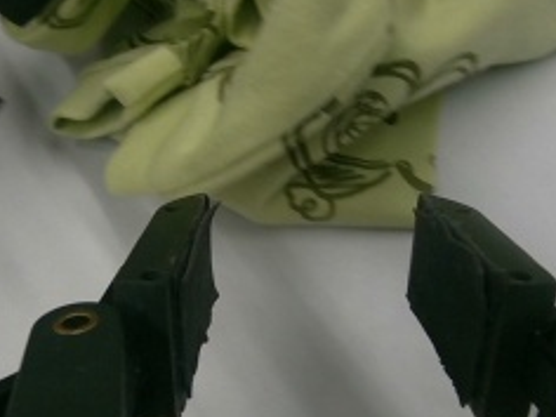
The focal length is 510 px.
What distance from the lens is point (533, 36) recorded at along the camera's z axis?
16.9cm

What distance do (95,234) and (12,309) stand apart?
3.3 centimetres

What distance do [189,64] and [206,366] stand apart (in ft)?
0.283

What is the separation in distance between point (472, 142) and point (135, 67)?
10.7 centimetres

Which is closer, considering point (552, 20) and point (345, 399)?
point (345, 399)

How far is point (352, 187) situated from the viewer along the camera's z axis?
0.492ft

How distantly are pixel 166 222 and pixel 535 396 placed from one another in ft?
0.212

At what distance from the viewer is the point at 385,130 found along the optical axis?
161 millimetres

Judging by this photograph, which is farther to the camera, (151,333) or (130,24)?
(130,24)

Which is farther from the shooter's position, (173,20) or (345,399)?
(173,20)

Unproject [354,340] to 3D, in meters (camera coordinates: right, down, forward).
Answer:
(0.020, 0.035, 0.136)

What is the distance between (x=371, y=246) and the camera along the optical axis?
0.151 meters

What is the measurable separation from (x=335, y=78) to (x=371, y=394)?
0.265 feet

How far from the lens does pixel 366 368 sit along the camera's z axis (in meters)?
0.132

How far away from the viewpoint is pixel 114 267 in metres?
0.155

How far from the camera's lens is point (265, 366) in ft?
0.445

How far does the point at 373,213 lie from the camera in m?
0.148

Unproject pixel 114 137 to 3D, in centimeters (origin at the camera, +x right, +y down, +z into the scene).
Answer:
(-5.7, -2.5, 17.9)

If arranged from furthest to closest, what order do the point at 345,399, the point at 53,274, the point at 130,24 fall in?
1. the point at 130,24
2. the point at 53,274
3. the point at 345,399

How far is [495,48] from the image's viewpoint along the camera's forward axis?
161 millimetres

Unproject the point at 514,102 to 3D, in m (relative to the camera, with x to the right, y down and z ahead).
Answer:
(0.079, -0.036, 0.173)

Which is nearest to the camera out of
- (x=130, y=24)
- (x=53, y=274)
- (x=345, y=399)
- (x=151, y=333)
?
(x=151, y=333)

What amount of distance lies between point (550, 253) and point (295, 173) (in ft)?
0.246
